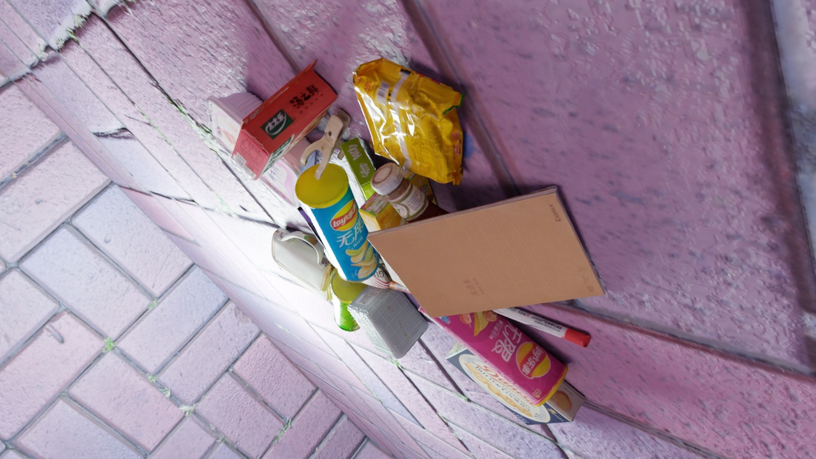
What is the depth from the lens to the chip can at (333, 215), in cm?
83.9
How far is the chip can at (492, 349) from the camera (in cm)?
81.5
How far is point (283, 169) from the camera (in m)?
0.81
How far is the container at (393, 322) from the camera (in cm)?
105.7
